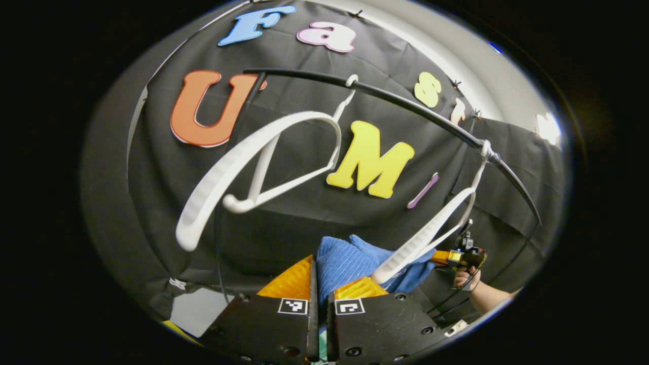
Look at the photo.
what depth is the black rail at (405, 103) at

Roughly 17 centimetres.

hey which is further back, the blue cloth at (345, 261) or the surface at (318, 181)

The more distant is the surface at (318, 181).

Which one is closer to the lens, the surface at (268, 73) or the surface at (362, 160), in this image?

The surface at (268, 73) is closer.

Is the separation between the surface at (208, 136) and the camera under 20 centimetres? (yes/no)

no

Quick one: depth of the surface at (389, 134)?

It's about 55 centimetres away.

